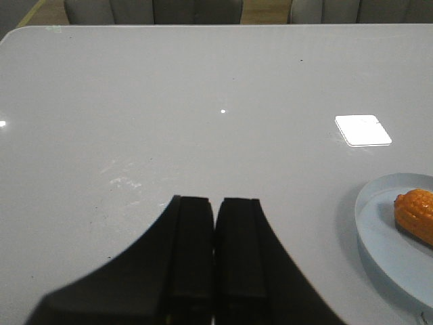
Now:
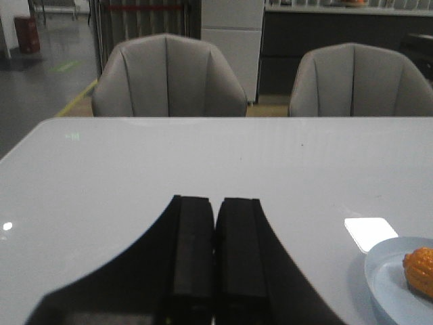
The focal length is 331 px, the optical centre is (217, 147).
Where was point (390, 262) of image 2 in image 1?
[381, 198]
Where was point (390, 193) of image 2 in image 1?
[389, 120]
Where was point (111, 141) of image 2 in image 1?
[91, 56]
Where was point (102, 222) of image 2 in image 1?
[88, 156]
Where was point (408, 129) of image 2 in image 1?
[418, 40]
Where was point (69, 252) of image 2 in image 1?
[56, 190]
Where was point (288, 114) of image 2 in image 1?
[289, 19]
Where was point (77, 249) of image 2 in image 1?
[64, 187]
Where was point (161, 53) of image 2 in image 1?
out of view
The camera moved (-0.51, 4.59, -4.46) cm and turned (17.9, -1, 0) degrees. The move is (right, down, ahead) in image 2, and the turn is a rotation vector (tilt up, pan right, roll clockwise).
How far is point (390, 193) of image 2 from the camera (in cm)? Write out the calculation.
Match in image 1: (389, 120)
Lens distortion: small
Corrected for the turn = (389, 120) rotated by (-17.9, 1, 0) degrees = (401, 225)
Parallax in y = 225 - 193 = 32 px
Pixels from centre = 225 - 147 = 78 px
Depth = (focal length * move down - pixels from centre * move ahead) / parallax = (331 * 4.59 - 78 * (-4.46)) / 32 = (1519.29 - (-347.88)) / 32 = 1867.17 / 32 = 58.3 cm
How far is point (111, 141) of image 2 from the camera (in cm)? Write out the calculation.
Match in image 1: (91, 56)
Lens distortion: small
Corrected for the turn = (91, 56) rotated by (-17.9, 1, 0) degrees = (102, 162)
Parallax in y = 162 - 141 = 21 px
Pixels from centre = 162 - 147 = 15 px
Depth = (focal length * move down - pixels from centre * move ahead) / parallax = (331 * 4.59 - 15 * (-4.46)) / 21 = (1519.29 - (-66.9)) / 21 = 1586.19 / 21 = 75.5 cm
